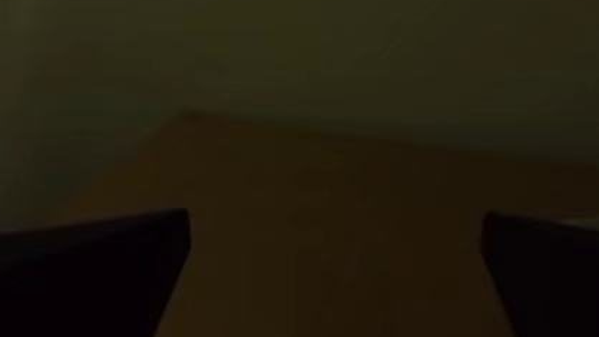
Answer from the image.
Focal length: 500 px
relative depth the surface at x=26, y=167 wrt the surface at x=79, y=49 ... 10.3 centimeters
